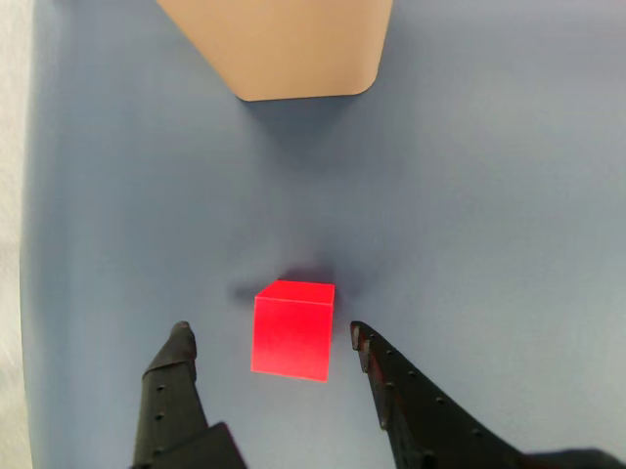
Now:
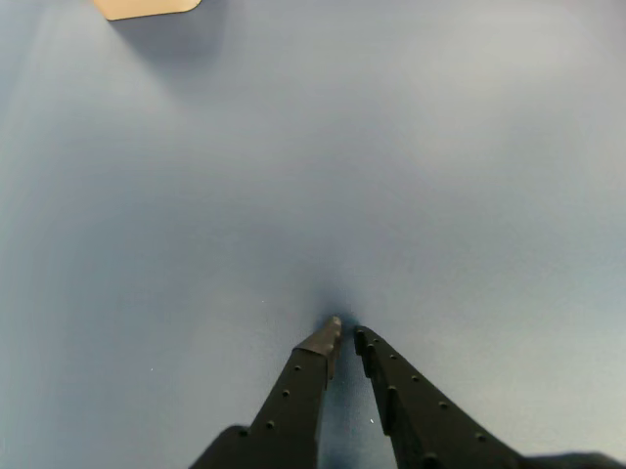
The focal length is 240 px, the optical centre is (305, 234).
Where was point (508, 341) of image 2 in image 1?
out of view
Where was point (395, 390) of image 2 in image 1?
on the gripper
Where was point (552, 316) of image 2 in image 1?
out of view
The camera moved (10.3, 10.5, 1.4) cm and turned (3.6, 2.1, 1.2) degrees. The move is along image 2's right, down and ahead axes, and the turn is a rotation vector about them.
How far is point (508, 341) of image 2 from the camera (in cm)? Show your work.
Match in image 1: out of view, so can't triangulate
Depth ≈ 12.3 cm
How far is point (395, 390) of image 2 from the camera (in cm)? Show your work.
Match in image 1: it moves with the camera, so can't triangulate
Depth ≈ 7.6 cm
